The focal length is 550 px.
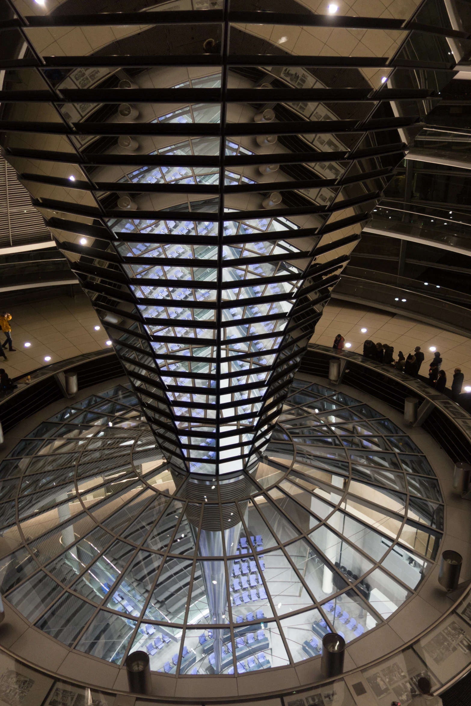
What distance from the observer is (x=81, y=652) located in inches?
481

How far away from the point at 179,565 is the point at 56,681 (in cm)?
389

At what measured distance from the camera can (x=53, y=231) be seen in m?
11.8

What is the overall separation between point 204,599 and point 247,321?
21.9 feet

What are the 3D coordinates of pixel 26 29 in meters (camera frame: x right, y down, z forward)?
(-2.75, -4.25, 7.26)

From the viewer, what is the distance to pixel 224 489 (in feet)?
50.3

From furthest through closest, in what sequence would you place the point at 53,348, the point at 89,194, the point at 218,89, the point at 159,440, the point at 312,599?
the point at 53,348, the point at 159,440, the point at 312,599, the point at 89,194, the point at 218,89

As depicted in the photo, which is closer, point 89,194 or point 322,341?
point 89,194

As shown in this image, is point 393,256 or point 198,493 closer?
point 198,493

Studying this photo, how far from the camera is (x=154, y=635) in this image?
1248 cm

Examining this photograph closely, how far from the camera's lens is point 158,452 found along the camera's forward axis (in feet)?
55.8

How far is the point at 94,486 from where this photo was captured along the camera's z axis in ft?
53.0

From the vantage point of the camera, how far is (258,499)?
50.4 ft

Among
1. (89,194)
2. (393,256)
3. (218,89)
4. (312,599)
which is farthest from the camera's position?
(393,256)

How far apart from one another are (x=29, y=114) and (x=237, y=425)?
8875 millimetres

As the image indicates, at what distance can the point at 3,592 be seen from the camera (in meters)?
13.6

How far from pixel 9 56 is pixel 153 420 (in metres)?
9.74

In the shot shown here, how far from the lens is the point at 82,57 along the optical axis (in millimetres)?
7594

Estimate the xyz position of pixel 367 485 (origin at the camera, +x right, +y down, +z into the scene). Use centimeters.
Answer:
(387, 390, 1627)

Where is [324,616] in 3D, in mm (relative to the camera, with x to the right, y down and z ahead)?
(2035, 6060, 12688)

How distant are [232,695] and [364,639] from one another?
10.4 feet

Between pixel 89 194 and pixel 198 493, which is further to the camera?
pixel 198 493

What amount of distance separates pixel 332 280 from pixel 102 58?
8.08 metres
